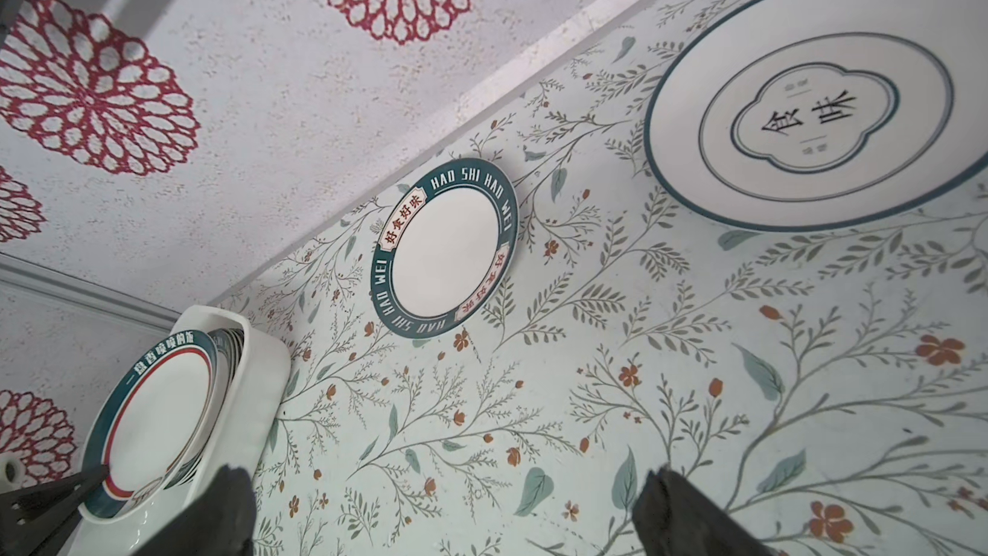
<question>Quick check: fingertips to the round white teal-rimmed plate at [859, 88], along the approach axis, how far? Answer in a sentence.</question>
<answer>Counting only the direction the gripper points, the round white teal-rimmed plate at [859, 88] is ahead of the jaw tips by 7.8 in.</answer>
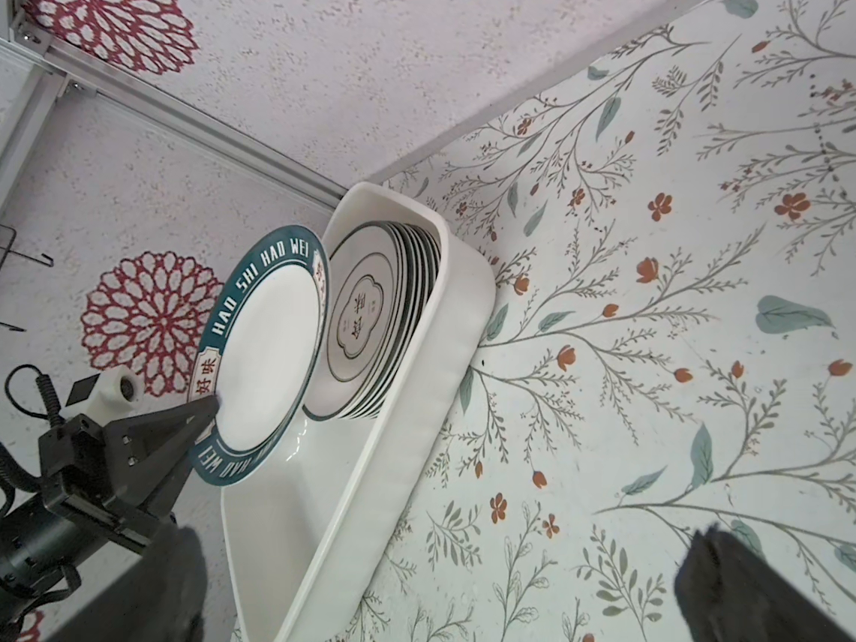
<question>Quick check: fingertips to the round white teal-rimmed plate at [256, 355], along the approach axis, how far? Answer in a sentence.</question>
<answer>Counting only the direction the gripper points, the round white teal-rimmed plate at [256, 355] is ahead of the jaw tips by 10.6 in.</answer>
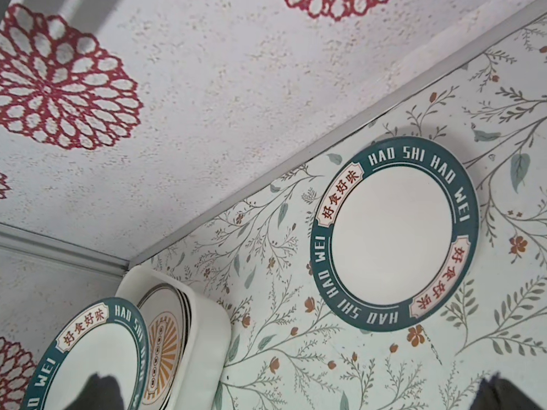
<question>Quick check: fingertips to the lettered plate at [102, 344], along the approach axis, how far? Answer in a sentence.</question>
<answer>Counting only the direction the gripper points, the lettered plate at [102, 344] is ahead of the jaw tips by 9.5 in.</answer>
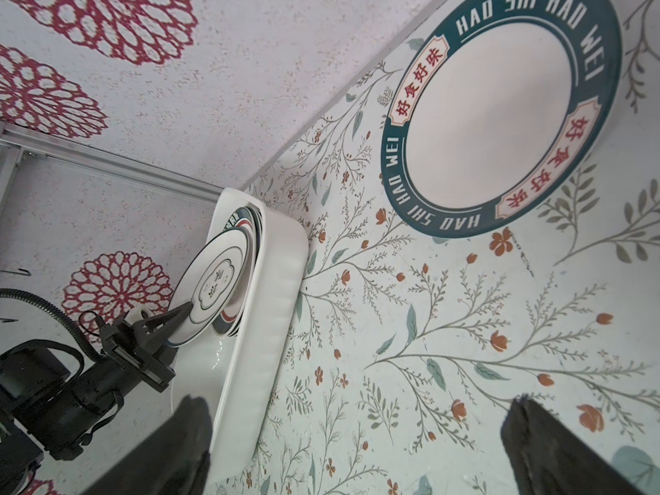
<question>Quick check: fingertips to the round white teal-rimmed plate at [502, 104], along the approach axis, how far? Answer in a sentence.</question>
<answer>Counting only the direction the gripper points, the round white teal-rimmed plate at [502, 104] is ahead of the jaw tips by 6.9 in.</answer>
